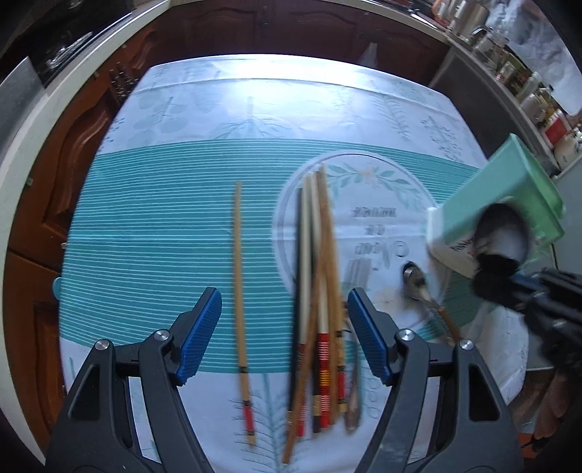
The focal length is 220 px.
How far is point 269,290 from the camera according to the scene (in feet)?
0.630

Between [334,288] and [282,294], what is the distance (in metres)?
0.046

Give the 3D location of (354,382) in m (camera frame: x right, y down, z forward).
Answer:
(0.062, 0.142, 0.167)

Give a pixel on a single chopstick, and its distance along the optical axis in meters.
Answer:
[240,309], 0.183 meters

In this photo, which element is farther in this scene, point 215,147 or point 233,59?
point 233,59

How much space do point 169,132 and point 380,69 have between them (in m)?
0.924

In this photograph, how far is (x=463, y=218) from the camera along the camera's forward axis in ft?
0.563

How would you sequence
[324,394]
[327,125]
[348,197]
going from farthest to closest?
[327,125]
[348,197]
[324,394]

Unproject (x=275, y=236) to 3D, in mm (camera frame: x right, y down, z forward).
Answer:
(-11, 6, 210)

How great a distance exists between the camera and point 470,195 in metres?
0.166

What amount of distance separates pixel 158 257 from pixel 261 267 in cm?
10.2

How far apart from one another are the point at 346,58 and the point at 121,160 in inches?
34.65

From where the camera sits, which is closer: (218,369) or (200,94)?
(218,369)

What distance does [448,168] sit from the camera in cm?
27.9

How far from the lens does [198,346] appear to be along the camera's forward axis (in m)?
0.077

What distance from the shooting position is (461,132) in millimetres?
332

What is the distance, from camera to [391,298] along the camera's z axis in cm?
19.9

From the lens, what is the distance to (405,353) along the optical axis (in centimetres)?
6.4
